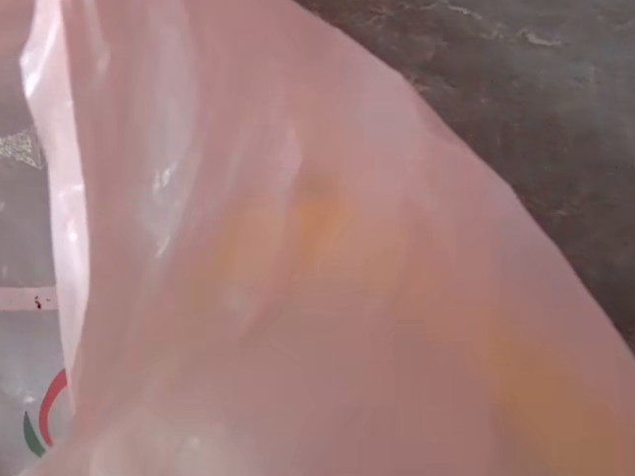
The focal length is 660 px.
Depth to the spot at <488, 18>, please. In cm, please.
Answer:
About 30.5 cm.
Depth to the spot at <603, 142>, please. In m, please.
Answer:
Close to 0.291 m.
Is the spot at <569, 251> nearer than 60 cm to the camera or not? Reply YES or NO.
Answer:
YES
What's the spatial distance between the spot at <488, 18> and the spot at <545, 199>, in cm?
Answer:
I get 7.6 cm.
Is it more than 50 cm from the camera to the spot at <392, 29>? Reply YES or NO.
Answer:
NO
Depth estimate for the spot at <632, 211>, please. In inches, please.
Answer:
It's 11.2 in away.
